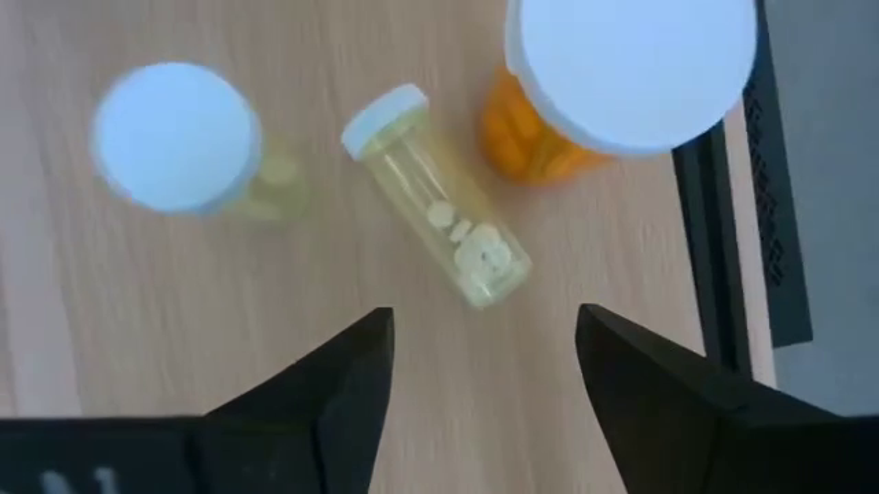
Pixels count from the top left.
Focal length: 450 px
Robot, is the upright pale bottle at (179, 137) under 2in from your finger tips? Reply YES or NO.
NO
